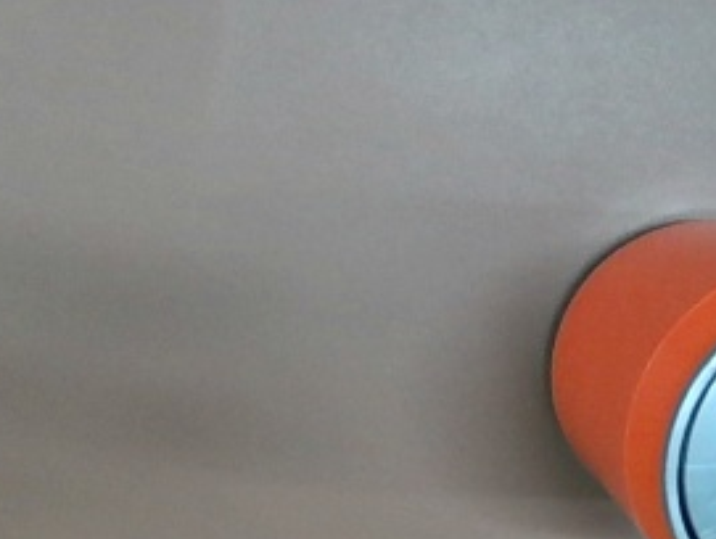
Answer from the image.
I want to know how far the spot at pixel (38, 239) is from the camera.
It's about 64.5 cm away.
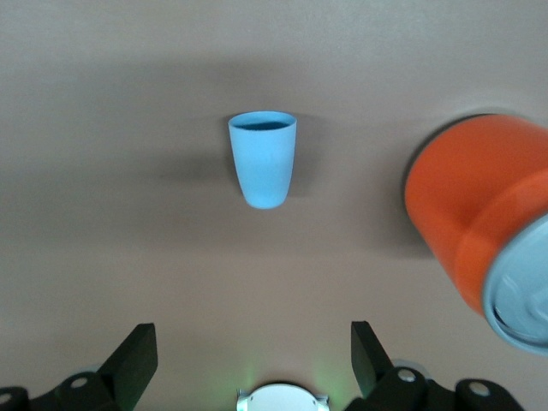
I want to know how far the spot at pixel (302, 169) is from the camera.
It's about 44.9 cm away.
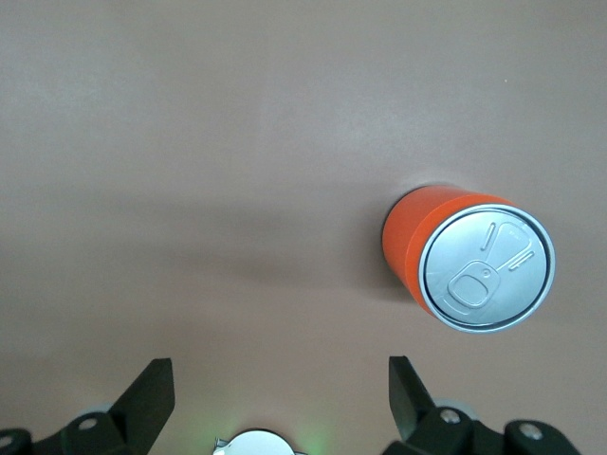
I want to know how far the spot at pixel (77, 33) is from the camera.
It's about 60.9 cm away.
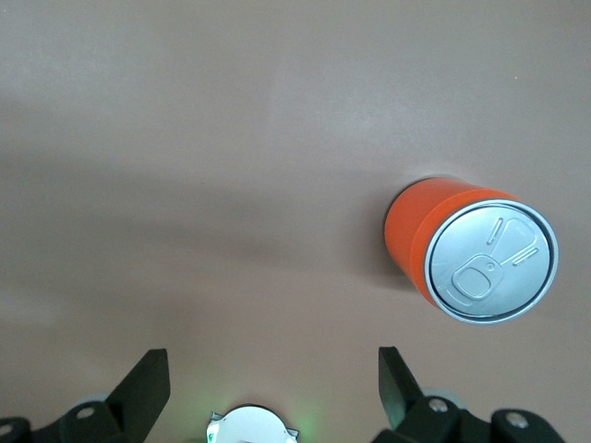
I want to know how far the spot at pixel (434, 265) is from the camera.
It's about 45.5 cm away.
